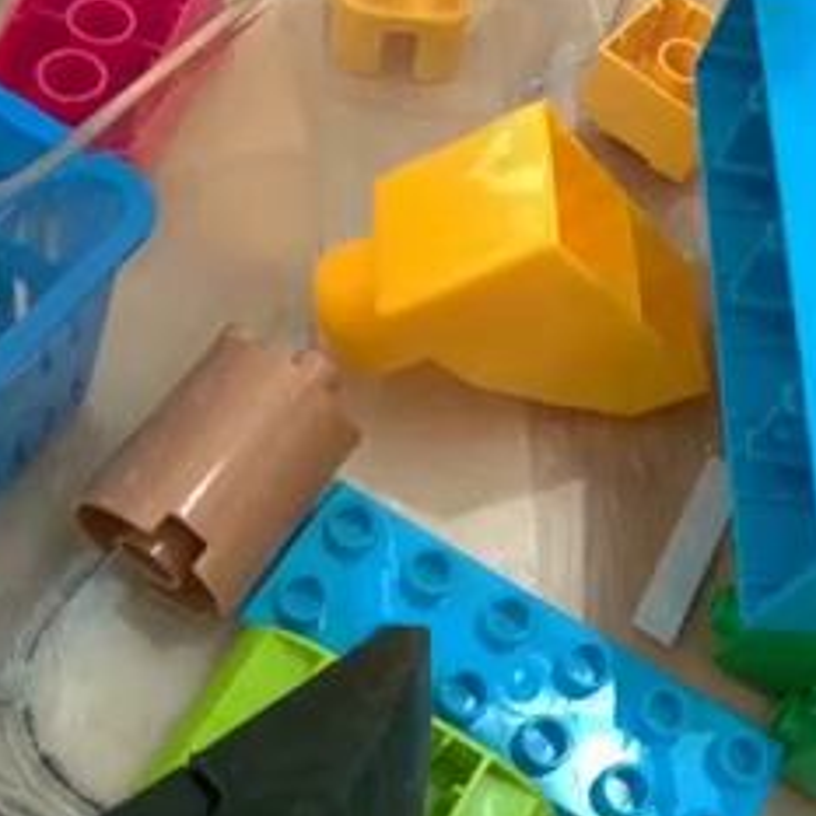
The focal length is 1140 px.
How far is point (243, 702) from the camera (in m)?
0.18
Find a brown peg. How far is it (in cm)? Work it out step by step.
Position in the image: (211, 481)
Endpoints: (154, 410), (300, 520)
Span in pixels = sqrt((300 - 154)^2 + (520 - 410)^2) = 183 px
True span ≈ 3.0 cm
Depth = focal length * true span / span in pixels = 1140 * 3.0 / 183 = 18.7 cm
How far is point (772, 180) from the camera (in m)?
0.21
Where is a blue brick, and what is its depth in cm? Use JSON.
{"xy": [649, 761], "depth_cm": 20.2}
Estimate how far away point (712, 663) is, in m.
0.23
